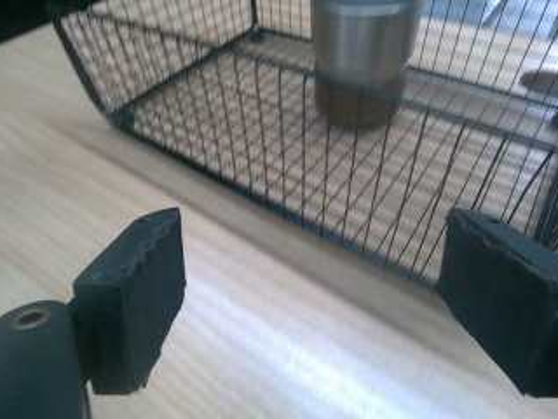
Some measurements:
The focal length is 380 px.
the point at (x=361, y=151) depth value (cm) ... 27.3
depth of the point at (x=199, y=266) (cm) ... 22.1
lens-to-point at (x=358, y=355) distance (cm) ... 18.1
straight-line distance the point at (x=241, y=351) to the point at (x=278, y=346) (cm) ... 1.8
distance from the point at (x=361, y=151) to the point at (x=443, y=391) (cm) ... 16.3
